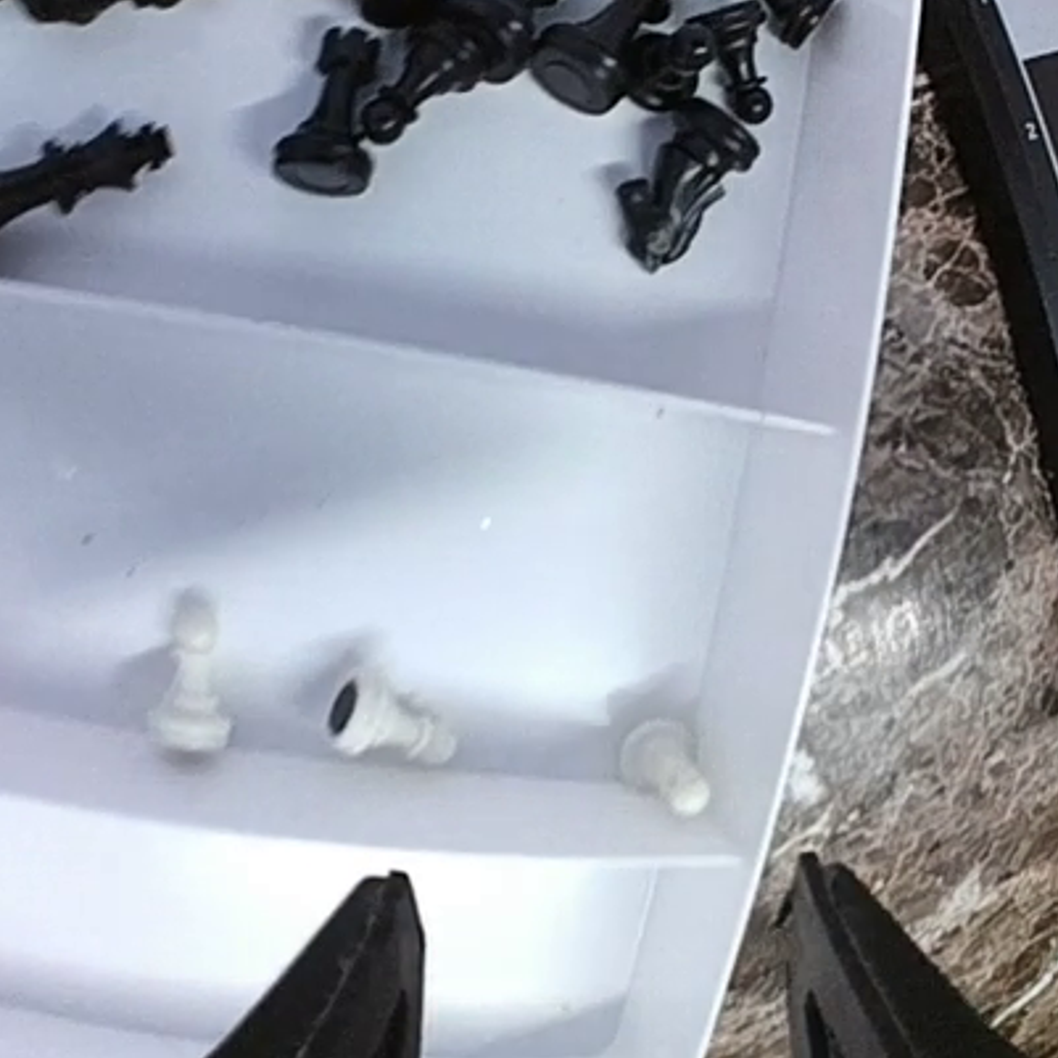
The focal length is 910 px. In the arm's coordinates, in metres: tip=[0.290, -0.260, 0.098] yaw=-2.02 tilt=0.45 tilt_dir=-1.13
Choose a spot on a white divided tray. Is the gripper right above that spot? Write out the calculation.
White divided tray: at (444, 444)
Where the gripper would land: (482, 691)
Gap right in the picture ≈ -0.006 m
Gap up in the picture ≈ 0.048 m
Picture right, in the arm's axes = (cos(yaw), sin(yaw)) = (cos(-2.02), sin(-2.02)) = (-0.434, -0.901)
Picture up, in the arm's axes = (-sin(yaw), cos(yaw)) = (0.901, -0.434)
Move = gap right × picture right + gap up × picture up = -0.006 × (-0.434, -0.901) + 0.048 × (0.901, -0.434) = (0.046, -0.015) m
Target = tip + move = (0.290, -0.260) + (0.046, -0.015) = (0.336, -0.275) m
Distance to move = √(0.046² + (-0.015)²) = 0.048 m
Lined up (within 0.02 m)? 0.048 ≥ 0.02, so no
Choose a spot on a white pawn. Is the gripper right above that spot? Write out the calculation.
White pawn: at (655, 758)
Where the gripper would land: (482, 691)
Gap right in the picture ≈ 0.033 m
Gap up in the picture ≈ -0.016 m
Picture right, in the arm's axes = (cos(yaw), sin(yaw)) = (cos(-2.02), sin(-2.02)) = (-0.434, -0.901)
Picture up, in the arm's axes = (-sin(yaw), cos(yaw)) = (0.901, -0.434)
Move = gap right × picture right + gap up × picture up = 0.033 × (-0.434, -0.901) + (-0.016) × (0.901, -0.434) = (-0.029, -0.023) m
Target = tip + move = (0.290, -0.260) + (-0.029, -0.023) = (0.261, -0.283) m
Distance to move = √((-0.029)² + (-0.023)²) = 0.037 m
Lined up (within 0.02 m)? 0.037 ≥ 0.02, so no
